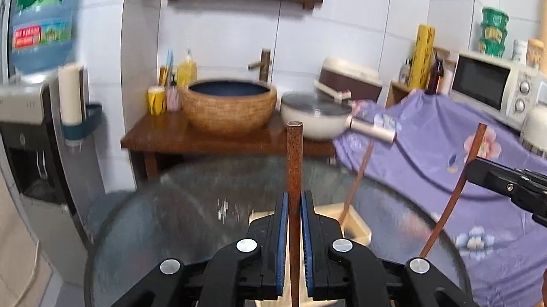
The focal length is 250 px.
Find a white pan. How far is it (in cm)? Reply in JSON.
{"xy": [326, 119], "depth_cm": 87.4}
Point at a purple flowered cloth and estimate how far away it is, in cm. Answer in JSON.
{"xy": [436, 128], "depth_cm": 95.1}
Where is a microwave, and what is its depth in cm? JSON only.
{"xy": [502, 88], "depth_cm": 72.8}
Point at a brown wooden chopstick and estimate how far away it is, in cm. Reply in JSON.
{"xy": [481, 128], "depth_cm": 14.8}
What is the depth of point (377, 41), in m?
1.265
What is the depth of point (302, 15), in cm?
113.7
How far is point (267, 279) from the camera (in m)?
0.067
